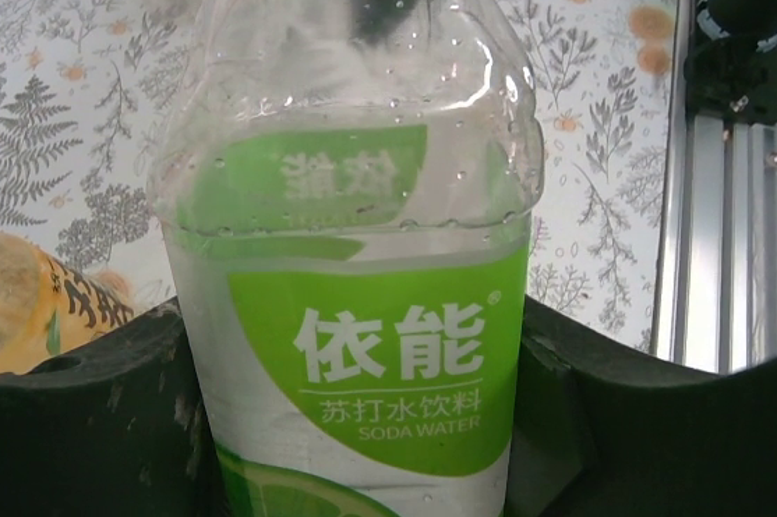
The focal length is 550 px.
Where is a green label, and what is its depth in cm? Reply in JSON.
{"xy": [396, 361], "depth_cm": 7.2}
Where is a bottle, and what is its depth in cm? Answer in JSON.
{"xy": [0, 308], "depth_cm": 21.0}
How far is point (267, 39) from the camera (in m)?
0.070
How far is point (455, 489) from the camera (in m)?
0.084
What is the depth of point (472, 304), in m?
0.071
